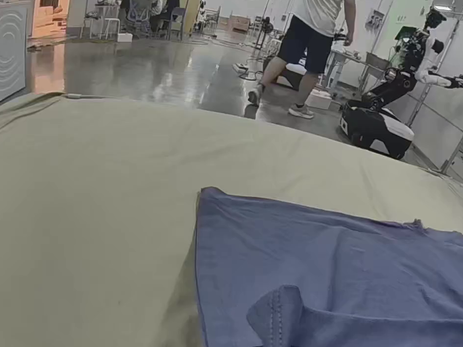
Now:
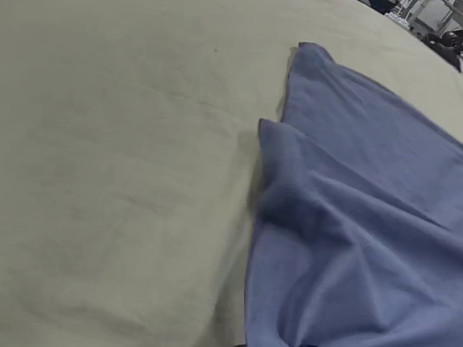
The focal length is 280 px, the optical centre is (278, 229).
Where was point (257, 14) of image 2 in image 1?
[152, 220]
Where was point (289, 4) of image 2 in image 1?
[184, 182]
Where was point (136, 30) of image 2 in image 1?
[59, 290]
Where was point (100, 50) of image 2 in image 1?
[40, 323]
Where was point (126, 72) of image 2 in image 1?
out of view
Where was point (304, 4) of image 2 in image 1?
[199, 172]
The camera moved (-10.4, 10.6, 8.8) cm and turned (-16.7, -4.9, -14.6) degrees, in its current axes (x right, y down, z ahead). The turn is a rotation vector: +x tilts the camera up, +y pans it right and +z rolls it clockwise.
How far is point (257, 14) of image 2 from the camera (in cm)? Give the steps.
Match in image 1: (152, 220)
Lens distortion: too large to triangulate
Estimated depth: about 28.4 cm
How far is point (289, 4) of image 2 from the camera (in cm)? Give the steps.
Match in image 1: (184, 182)
Lens distortion: too large to triangulate
Estimated depth: about 35.2 cm
